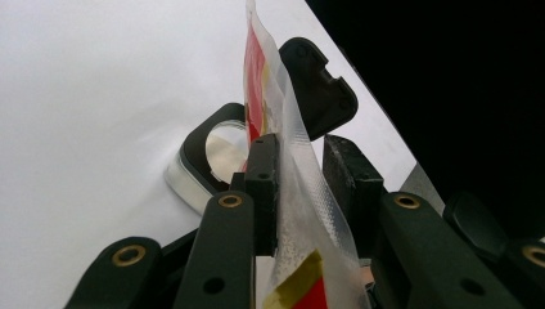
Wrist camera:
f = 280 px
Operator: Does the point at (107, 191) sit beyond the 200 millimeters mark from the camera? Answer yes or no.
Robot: Yes
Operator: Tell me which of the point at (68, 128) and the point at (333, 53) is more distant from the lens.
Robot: The point at (333, 53)
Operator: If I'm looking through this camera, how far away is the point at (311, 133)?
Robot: 229 millimeters
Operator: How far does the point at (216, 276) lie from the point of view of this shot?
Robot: 52 millimeters
